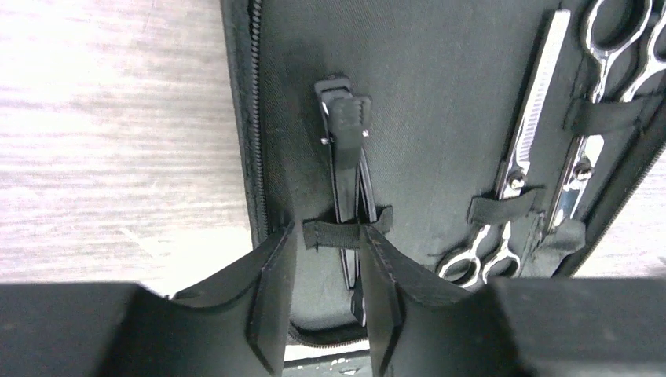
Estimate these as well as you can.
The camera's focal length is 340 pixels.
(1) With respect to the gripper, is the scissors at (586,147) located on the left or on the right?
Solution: Right, I think.
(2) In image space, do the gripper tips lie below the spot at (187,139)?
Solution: Yes.
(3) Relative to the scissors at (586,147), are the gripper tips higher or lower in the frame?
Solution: The gripper tips are lower in the frame.
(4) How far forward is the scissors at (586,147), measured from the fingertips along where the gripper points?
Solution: The scissors at (586,147) is 4 cm ahead.
